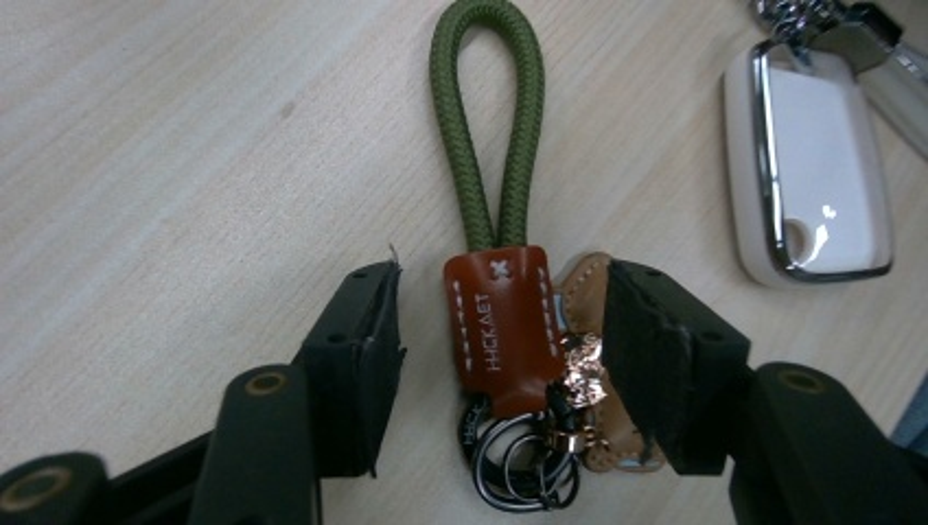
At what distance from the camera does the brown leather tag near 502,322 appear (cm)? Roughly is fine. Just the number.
11

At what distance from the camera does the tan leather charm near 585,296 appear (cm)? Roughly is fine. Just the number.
12

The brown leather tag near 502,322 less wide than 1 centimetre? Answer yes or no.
No

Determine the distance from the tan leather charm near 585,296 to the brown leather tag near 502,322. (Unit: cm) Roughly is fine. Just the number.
3

